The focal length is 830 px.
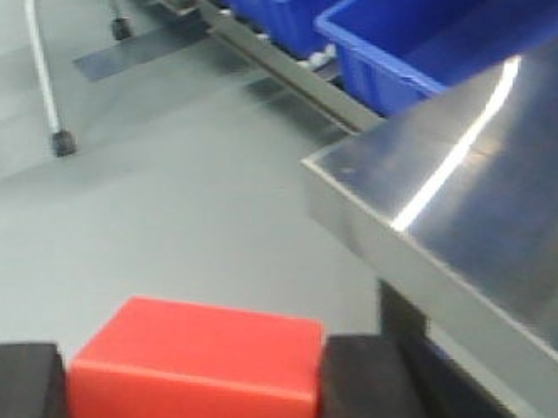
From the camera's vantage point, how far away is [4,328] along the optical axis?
1495 millimetres

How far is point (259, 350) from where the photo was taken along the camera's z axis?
120mm

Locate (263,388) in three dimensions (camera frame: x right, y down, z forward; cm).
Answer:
(-0.2, 2.2, 10.5)

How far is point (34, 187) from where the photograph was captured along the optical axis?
167.1cm

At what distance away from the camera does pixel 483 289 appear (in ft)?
1.397

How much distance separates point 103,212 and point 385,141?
3.873 ft

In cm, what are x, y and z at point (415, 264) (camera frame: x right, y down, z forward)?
(7.3, 3.0, 46.3)

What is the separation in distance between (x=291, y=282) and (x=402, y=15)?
50.9cm

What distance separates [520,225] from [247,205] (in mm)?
1196

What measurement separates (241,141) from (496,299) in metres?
1.365

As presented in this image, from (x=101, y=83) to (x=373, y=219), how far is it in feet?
5.192

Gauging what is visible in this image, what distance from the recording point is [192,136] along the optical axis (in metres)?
1.778

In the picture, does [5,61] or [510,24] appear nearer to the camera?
[510,24]

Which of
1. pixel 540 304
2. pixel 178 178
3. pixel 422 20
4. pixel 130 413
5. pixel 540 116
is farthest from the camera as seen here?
pixel 178 178

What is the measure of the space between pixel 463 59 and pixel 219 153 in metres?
0.566

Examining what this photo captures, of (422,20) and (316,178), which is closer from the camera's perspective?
(316,178)

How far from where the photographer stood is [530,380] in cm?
40.9

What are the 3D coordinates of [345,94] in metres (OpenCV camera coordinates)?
(0.116, -0.201, 1.474)

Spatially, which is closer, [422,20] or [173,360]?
[173,360]

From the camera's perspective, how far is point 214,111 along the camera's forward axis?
183.5 cm

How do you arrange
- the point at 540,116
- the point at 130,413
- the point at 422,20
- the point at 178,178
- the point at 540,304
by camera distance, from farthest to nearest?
the point at 178,178 > the point at 422,20 > the point at 540,116 > the point at 540,304 > the point at 130,413

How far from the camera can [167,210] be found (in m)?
1.627

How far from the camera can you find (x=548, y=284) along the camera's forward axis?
409 mm
